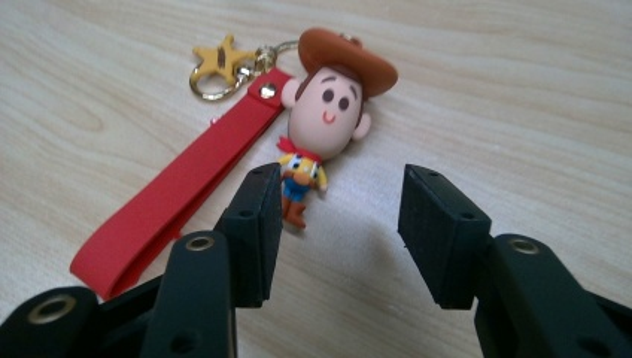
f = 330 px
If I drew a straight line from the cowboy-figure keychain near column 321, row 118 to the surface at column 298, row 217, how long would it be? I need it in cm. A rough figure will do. About 4 centimetres.
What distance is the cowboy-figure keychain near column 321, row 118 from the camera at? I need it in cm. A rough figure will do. About 11 centimetres.
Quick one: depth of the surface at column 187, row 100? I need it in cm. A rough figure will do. About 14 centimetres.
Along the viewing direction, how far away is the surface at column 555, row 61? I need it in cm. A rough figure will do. About 16 centimetres.
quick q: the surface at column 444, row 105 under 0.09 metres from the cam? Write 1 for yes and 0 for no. 0
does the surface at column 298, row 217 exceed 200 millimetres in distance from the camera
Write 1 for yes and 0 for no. 0
